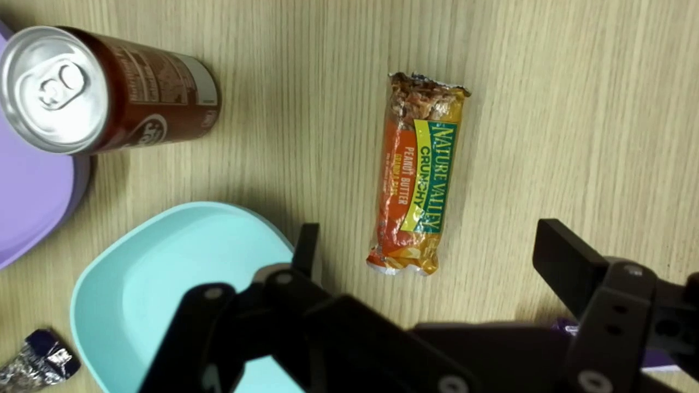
In camera coordinates, the Nature Valley granola bar at (418, 174) has a depth of 23.4 centimetres.
The camera is separated from the Dr Pepper can at (159, 98) by 19.9 centimetres.
The camera's distance to the light blue plate at (180, 262) comes out to 29.5 centimetres.
Between point (624, 46) and point (128, 277), the object deeper in the scene is point (128, 277).
The distance from the camera to point (199, 260) is 29.3 centimetres.
